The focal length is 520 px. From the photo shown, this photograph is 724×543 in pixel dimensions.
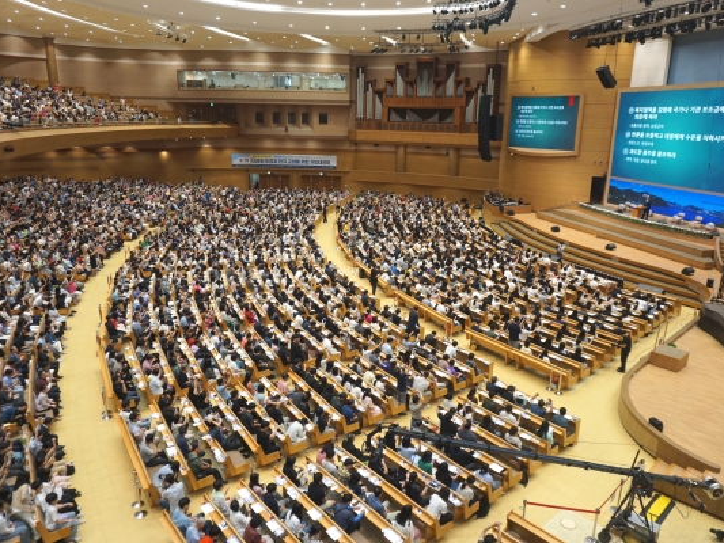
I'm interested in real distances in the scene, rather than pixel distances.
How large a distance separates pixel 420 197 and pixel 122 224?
1579 centimetres

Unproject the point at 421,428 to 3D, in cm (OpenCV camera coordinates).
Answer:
(73, 191, 633)

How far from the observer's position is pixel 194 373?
9.12m

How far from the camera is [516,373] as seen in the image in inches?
403

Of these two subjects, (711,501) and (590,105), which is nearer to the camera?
(711,501)

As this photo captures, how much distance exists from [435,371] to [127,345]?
641 centimetres

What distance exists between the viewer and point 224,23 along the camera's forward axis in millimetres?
22198

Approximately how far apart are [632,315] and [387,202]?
636 inches

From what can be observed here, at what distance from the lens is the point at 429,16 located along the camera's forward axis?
65.3 ft

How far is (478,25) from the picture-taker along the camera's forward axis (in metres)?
16.1

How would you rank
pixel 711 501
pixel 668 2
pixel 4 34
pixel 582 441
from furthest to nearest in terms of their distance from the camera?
pixel 4 34, pixel 668 2, pixel 582 441, pixel 711 501

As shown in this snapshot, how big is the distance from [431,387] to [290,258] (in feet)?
28.4

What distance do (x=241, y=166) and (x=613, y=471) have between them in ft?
99.0

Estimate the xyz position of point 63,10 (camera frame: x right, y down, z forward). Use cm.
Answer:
(-1132, -991, 2004)

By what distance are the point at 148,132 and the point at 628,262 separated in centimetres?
2127

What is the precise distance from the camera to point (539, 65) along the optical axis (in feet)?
72.7

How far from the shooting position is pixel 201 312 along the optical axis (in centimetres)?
1178

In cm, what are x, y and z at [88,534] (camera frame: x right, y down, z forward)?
(-318, 307, 616)

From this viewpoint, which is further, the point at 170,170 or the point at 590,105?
the point at 170,170

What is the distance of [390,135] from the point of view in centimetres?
2930

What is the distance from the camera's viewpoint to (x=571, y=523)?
6102mm

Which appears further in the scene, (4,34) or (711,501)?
(4,34)

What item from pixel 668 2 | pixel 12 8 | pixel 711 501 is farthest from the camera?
pixel 12 8
